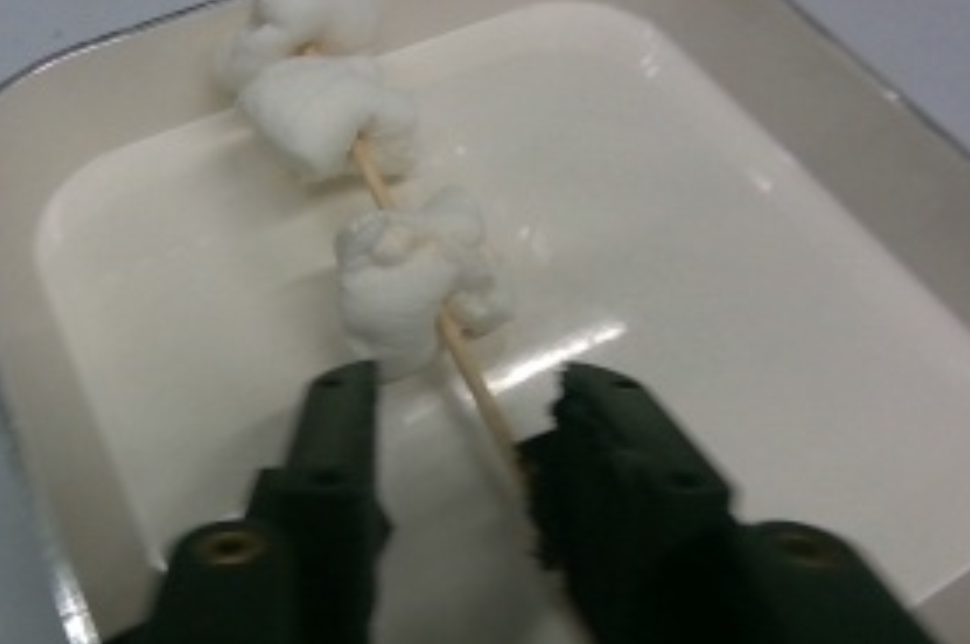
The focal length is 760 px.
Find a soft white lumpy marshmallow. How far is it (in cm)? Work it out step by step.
Pixel: (320, 103)
Opposite edges: (250, 119), (414, 119)
Size in the image = 414 - 250 = 164 px
Actual size ≈ 2.8 cm
Depth = focal length * actual size / size in the image = 760 * 2.8 / 164 = 13.0 cm
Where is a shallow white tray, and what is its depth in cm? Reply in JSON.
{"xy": [772, 253], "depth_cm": 13.6}
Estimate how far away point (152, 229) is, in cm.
13.7
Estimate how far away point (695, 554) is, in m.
0.067
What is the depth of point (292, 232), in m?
0.137
